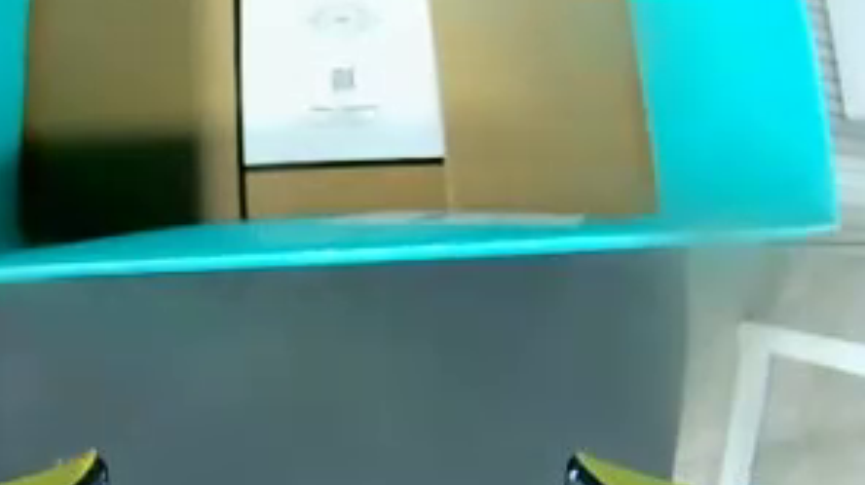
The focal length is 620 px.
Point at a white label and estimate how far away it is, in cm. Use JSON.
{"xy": [334, 42], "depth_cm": 34.6}
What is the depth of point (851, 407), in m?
0.55
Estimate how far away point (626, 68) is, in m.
0.34
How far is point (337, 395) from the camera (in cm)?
34.9
